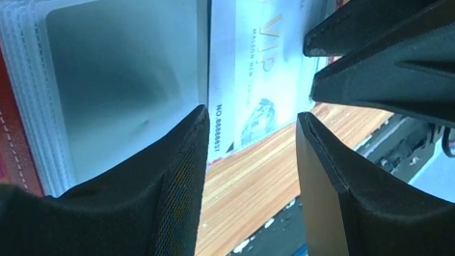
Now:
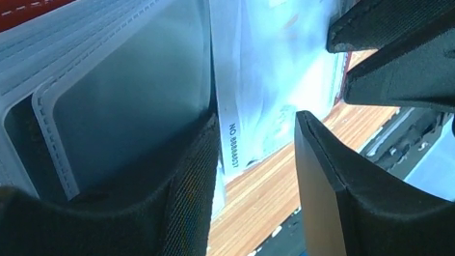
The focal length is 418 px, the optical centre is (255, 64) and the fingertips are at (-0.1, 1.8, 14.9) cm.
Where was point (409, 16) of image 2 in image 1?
[374, 29]
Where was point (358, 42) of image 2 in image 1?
[330, 49]
